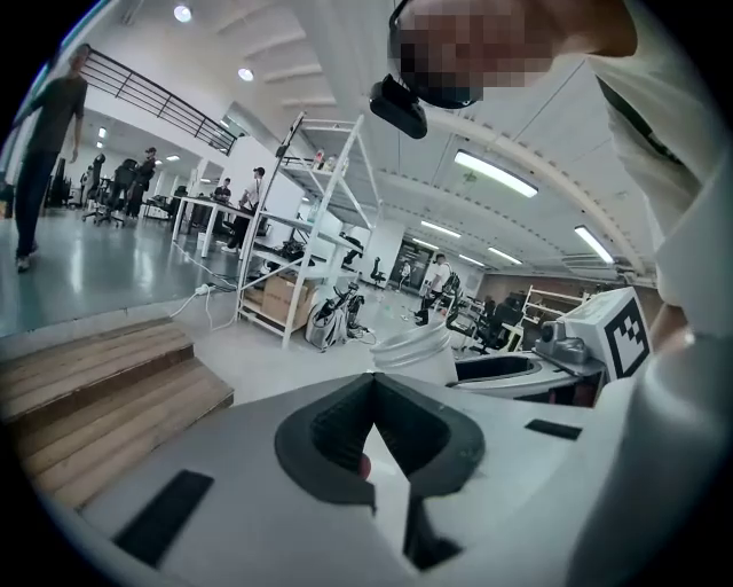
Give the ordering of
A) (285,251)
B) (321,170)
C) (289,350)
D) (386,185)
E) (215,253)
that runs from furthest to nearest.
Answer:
(386,185) → (215,253) → (285,251) → (289,350) → (321,170)

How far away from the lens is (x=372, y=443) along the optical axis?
759mm

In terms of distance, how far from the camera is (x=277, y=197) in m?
4.347

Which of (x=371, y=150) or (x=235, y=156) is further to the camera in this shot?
(x=235, y=156)

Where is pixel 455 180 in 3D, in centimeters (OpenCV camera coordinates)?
(162.6, -209.7, 275.2)

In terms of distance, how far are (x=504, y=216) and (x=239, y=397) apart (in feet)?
16.366

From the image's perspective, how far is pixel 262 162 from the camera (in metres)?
4.185

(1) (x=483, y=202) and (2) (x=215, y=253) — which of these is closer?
(2) (x=215, y=253)

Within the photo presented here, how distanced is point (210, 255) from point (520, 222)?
5.932 m

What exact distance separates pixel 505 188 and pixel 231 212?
4342 mm

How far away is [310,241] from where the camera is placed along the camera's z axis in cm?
118.7

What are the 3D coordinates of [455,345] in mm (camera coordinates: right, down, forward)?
(1528, 975, 2817)

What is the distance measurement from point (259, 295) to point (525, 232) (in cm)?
517.7

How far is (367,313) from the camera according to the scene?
305.4cm

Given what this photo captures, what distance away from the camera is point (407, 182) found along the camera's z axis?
3399mm

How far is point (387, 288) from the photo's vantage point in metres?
5.493

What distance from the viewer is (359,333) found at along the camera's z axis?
209.5cm

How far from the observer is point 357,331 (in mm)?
2120

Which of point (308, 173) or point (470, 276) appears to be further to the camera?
point (470, 276)

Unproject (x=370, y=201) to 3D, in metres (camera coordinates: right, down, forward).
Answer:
(0.018, -1.460, 2.618)

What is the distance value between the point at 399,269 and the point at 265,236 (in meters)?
4.145

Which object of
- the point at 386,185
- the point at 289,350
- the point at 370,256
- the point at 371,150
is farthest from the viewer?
the point at 370,256

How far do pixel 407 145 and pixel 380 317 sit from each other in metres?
3.016
